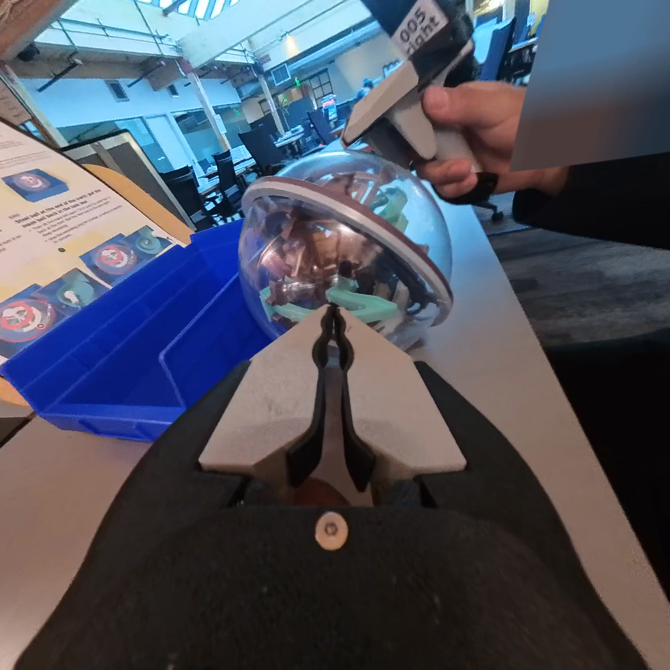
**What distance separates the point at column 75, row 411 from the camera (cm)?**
24.8

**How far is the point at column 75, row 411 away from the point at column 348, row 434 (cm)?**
29.4

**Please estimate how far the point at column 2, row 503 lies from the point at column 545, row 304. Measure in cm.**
161.4

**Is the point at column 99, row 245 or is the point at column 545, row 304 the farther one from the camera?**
point at column 545, row 304

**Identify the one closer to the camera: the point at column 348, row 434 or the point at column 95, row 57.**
point at column 348, row 434

